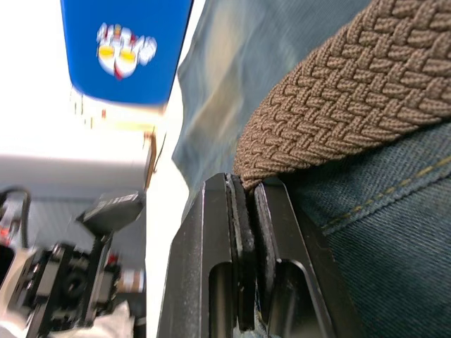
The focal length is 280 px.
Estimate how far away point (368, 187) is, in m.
0.08
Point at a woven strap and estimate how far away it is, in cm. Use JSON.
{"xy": [375, 84], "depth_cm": 6.3}
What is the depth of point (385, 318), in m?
0.07
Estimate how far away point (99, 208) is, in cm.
21.8
